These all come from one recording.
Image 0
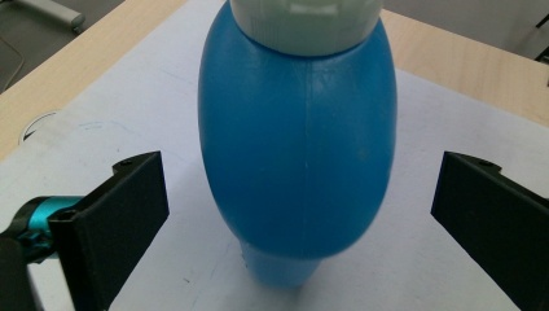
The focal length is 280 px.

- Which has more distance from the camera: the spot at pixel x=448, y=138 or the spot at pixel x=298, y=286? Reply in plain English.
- Comparing how far the spot at pixel x=298, y=286 and the spot at pixel x=448, y=138 are from the camera, the farther is the spot at pixel x=448, y=138.
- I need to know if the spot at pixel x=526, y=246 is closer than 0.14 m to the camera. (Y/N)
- Y
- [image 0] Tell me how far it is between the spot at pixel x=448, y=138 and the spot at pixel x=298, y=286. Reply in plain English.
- The spot at pixel x=448, y=138 and the spot at pixel x=298, y=286 are 0.186 m apart.
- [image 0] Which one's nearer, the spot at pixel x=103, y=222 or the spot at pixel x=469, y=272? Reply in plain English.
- Between the spot at pixel x=103, y=222 and the spot at pixel x=469, y=272, the one more in the foreground is the spot at pixel x=103, y=222.
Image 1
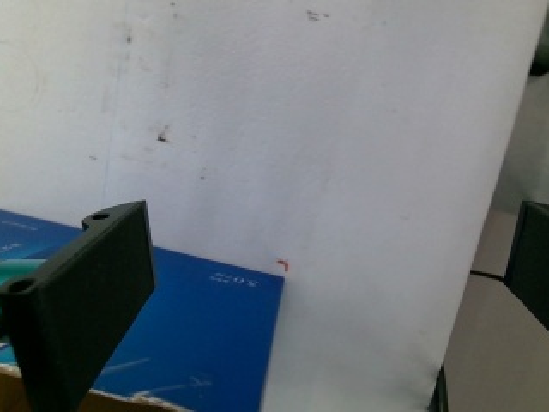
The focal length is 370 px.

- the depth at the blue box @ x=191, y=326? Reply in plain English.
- Looking through the camera, the blue box @ x=191, y=326 is about 0.203 m away.
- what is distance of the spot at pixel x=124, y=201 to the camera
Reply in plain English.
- The estimated depth of the spot at pixel x=124, y=201 from the camera is 0.300 m.
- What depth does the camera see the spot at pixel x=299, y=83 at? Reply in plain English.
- The spot at pixel x=299, y=83 has a depth from the camera of 0.274 m.
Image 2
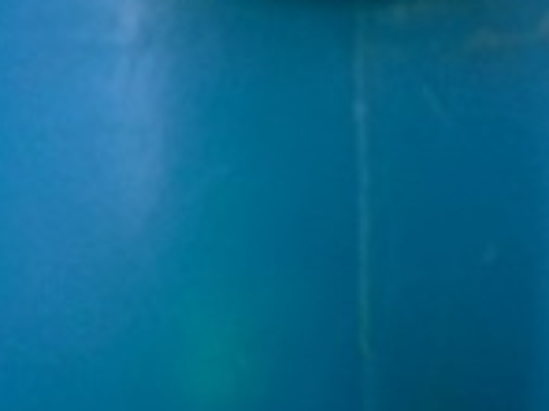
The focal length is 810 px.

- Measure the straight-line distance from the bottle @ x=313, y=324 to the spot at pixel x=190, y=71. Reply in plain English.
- Taking depth into account, the bottle @ x=313, y=324 and the spot at pixel x=190, y=71 are 0.020 m apart.
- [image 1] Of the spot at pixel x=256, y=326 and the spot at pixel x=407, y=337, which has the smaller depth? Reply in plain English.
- In the depth comparison of the spot at pixel x=256, y=326 and the spot at pixel x=407, y=337, the closer one is the spot at pixel x=256, y=326.
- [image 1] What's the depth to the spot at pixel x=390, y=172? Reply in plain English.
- Seen from the camera, the spot at pixel x=390, y=172 lies at a depth of 0.278 m.
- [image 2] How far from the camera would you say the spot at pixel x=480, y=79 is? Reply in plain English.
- The scene depth at the spot at pixel x=480, y=79 is 0.058 m.
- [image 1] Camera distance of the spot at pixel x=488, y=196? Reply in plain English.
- From where the picture was taken, the spot at pixel x=488, y=196 is about 0.274 m away.
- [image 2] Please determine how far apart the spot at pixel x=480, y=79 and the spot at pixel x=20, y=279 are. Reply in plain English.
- The direct distance between the spot at pixel x=480, y=79 and the spot at pixel x=20, y=279 works out to 0.037 m.
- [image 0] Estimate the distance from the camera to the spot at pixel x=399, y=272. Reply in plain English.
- Seen from the camera, the spot at pixel x=399, y=272 lies at a depth of 0.198 m.
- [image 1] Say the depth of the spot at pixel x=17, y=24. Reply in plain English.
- The spot at pixel x=17, y=24 has a depth from the camera of 0.288 m.
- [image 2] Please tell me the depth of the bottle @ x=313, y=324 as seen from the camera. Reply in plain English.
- In camera coordinates, the bottle @ x=313, y=324 has a depth of 0.058 m.
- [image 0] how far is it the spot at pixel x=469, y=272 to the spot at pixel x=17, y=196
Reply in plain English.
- Going straight from the spot at pixel x=469, y=272 to the spot at pixel x=17, y=196 covers 0.345 m.
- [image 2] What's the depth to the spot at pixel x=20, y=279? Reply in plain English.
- The estimated depth of the spot at pixel x=20, y=279 from the camera is 0.060 m.
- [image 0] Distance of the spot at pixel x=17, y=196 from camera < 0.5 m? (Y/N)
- Y
